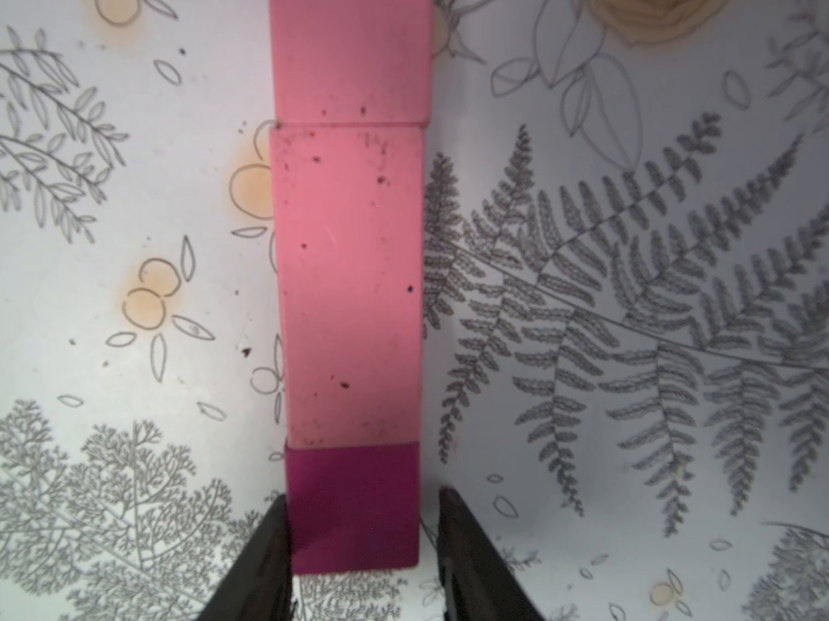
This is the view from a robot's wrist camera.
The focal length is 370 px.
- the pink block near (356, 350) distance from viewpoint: 8 cm.
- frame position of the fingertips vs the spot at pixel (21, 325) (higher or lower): Lower.
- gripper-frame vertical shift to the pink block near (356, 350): Up 5 cm.
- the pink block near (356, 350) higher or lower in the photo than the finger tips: Higher.
